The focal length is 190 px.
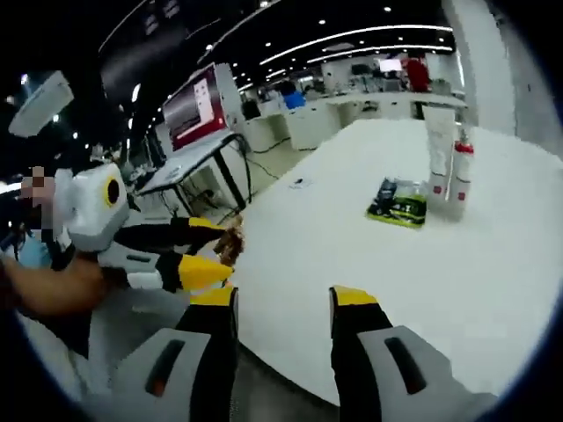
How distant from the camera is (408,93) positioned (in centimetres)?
204.6

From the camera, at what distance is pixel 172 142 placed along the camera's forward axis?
644 millimetres

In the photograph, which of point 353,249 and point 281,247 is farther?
point 281,247

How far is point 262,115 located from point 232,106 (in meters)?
1.236

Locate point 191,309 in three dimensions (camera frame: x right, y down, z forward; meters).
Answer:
(-0.047, 0.052, 0.076)

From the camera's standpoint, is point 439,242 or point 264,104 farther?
point 264,104

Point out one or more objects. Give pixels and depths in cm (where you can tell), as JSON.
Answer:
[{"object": "packet", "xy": [398, 203], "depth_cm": 31.5}, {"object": "bottles", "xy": [445, 171]}, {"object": "gold sachet", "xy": [230, 243], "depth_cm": 18.4}]

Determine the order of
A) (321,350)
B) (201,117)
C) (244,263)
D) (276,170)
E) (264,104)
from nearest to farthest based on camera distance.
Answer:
(321,350)
(244,263)
(201,117)
(276,170)
(264,104)

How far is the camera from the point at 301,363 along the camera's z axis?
0.523 feet

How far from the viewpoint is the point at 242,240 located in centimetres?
18.2

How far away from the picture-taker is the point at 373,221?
0.309 meters

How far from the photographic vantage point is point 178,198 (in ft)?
4.511

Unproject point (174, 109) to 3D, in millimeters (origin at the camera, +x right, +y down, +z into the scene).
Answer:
(-419, -380, 558)

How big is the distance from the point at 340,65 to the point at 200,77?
5675mm

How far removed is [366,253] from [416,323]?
0.452ft

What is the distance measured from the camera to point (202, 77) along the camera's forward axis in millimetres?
447

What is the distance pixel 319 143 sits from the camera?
9.196 feet

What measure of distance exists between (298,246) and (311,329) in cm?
15.4
